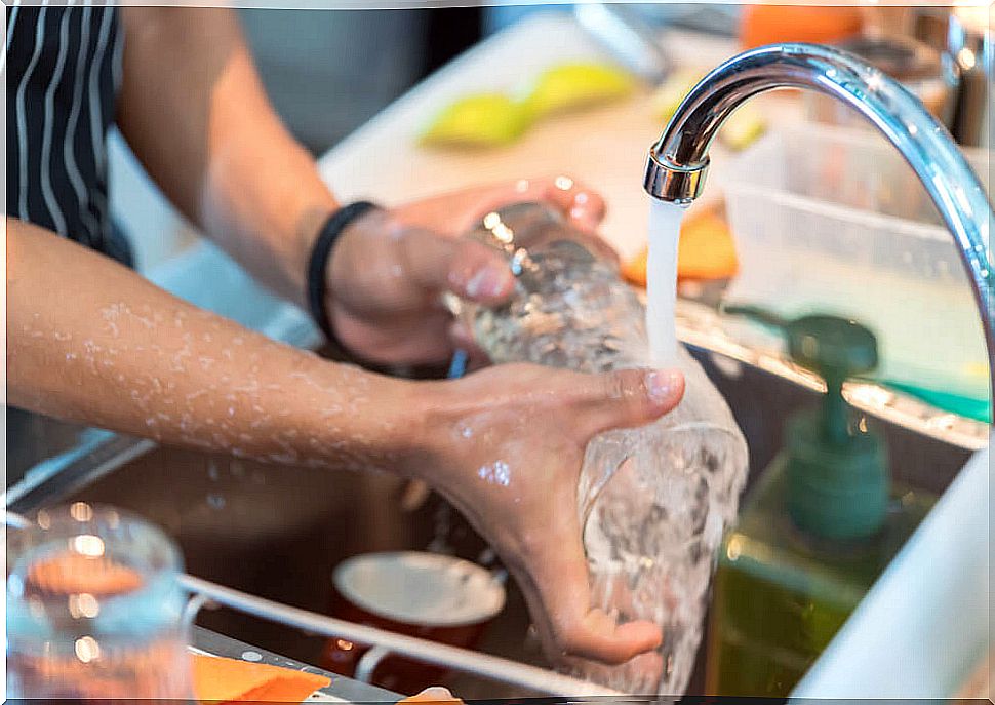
How far should the jaws open to grab the soap dispenser?

0.07 meters.

How wide does the hand have to open to take the soap pump nozzle?

0.04 meters.

Can you tell how far the clear plastic bin is from the camera?

1.00 meters.

In this picture, how far from the camera is the soap dispenser?

0.91 meters.

